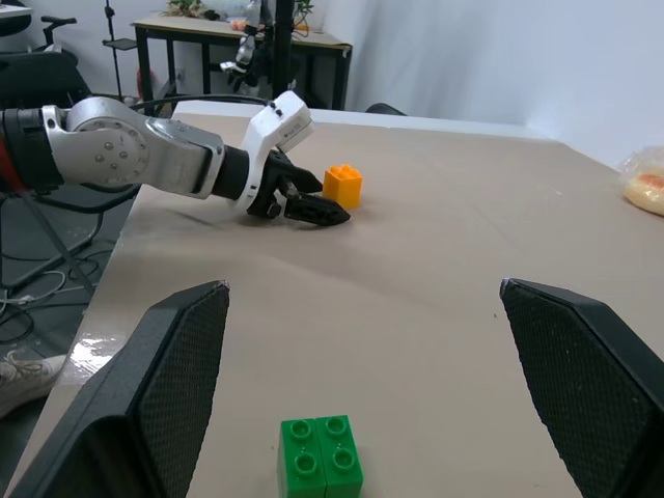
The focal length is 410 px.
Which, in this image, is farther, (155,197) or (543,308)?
(155,197)

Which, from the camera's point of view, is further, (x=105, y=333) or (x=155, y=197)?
(x=155, y=197)

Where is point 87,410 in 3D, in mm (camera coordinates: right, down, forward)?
(-33, 23, 56)

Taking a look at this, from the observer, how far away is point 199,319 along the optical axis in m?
0.080

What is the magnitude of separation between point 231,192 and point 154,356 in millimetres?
321

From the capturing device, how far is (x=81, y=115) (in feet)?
0.963

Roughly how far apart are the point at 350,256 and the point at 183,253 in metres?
0.143

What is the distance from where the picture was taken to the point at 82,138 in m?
0.292

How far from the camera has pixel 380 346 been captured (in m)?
0.272

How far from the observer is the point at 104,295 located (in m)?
0.286

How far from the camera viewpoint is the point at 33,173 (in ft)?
0.971

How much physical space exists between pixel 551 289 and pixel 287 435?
128 millimetres

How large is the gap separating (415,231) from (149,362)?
38.7 cm

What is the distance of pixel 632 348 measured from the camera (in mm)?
66

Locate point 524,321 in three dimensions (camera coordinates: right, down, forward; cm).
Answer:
(4.4, 1.6, 9.1)

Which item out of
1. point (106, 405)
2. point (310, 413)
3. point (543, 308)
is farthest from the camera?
point (310, 413)

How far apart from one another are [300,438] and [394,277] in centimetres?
20.0

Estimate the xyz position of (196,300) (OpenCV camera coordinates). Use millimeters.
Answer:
(-25, 10, 80)

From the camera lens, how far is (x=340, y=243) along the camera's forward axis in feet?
1.279

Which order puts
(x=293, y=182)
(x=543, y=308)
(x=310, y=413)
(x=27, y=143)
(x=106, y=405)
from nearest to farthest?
(x=106, y=405) → (x=543, y=308) → (x=310, y=413) → (x=27, y=143) → (x=293, y=182)

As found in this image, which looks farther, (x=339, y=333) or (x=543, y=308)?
(x=339, y=333)

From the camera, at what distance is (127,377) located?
61 millimetres

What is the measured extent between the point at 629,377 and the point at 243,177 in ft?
1.116
